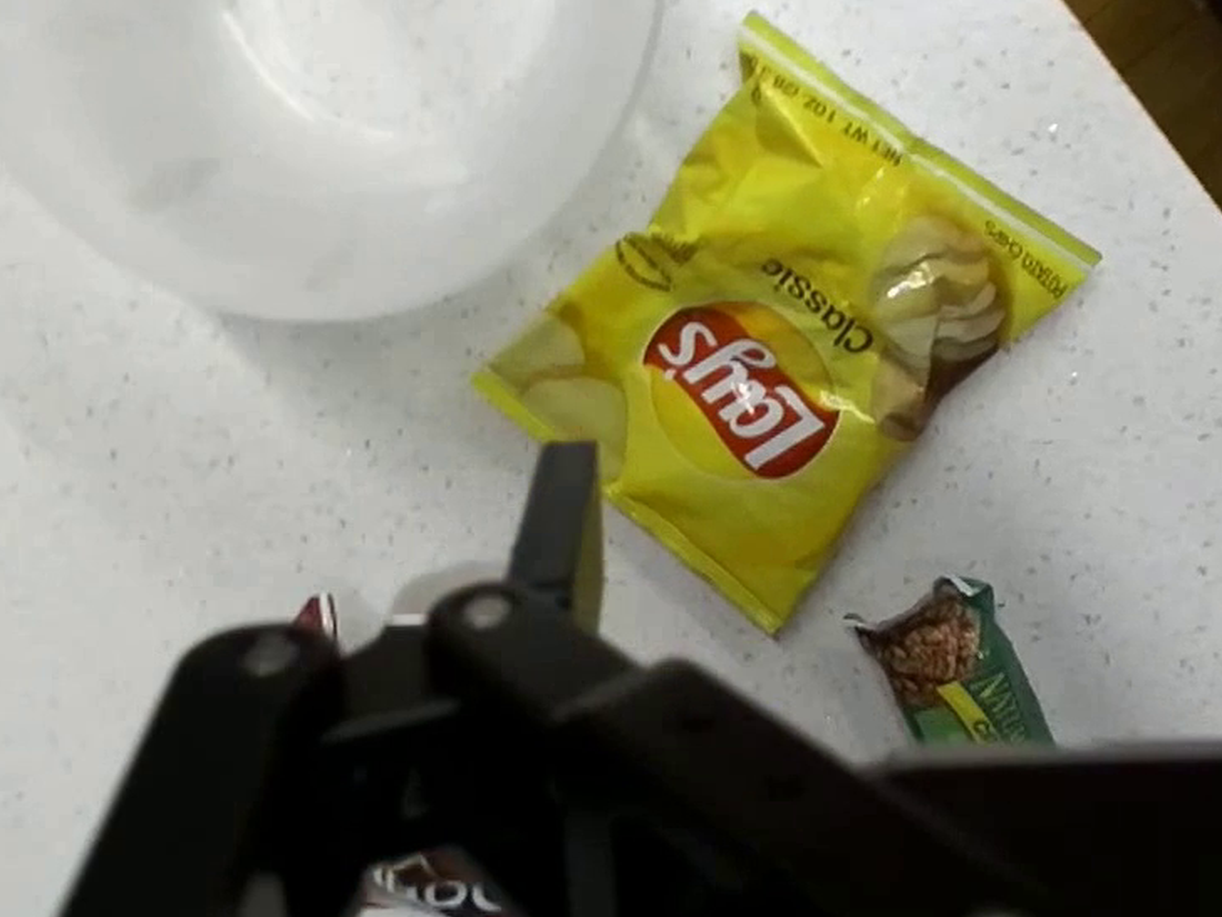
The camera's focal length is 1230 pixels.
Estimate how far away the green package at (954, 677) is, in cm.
41.0
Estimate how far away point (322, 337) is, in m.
0.431
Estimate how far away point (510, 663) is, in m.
0.108
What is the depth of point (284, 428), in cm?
43.8
